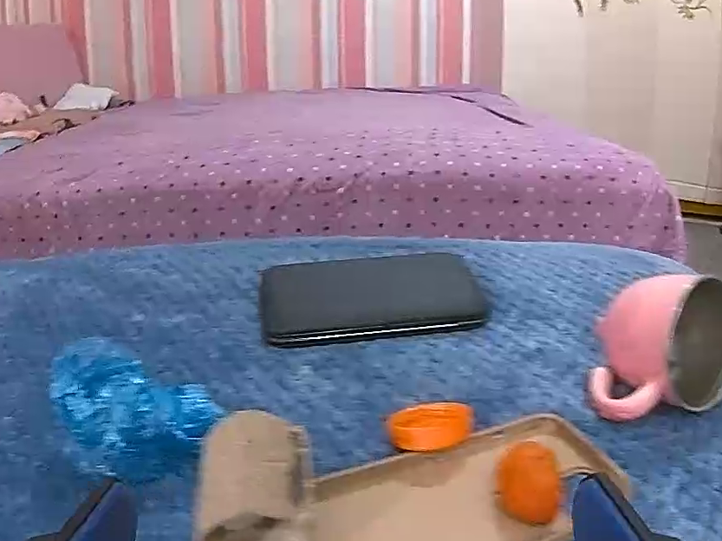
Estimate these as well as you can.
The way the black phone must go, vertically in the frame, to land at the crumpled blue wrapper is down.
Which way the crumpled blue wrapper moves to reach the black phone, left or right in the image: right.
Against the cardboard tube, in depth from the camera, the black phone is farther.
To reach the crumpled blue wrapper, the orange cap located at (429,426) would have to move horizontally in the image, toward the left.
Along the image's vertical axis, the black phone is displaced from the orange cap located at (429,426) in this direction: up.
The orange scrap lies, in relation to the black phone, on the right side of it in the image.
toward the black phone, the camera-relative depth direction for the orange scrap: farther
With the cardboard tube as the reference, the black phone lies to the right in the picture.
